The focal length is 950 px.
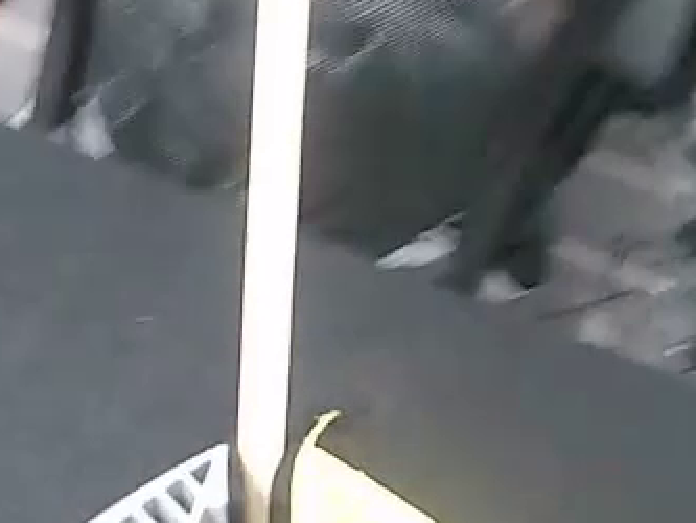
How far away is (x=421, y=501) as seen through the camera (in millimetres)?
427

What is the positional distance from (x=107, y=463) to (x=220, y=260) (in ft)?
0.39

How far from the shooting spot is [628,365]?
1.624 ft

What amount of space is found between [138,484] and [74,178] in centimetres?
16.8

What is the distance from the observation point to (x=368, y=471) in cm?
42.9

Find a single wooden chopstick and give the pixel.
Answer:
(274,137)

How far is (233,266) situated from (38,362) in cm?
10.7

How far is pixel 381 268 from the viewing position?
0.49 m

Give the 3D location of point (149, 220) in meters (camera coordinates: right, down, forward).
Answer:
(-0.101, -0.021, 0.478)

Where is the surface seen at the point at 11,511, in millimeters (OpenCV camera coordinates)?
(-139, 103, 382)

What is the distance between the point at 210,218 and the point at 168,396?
0.10m

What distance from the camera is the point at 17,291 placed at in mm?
438

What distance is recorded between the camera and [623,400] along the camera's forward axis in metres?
0.48

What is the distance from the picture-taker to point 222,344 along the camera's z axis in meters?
0.45

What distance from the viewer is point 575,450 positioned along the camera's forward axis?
459 mm
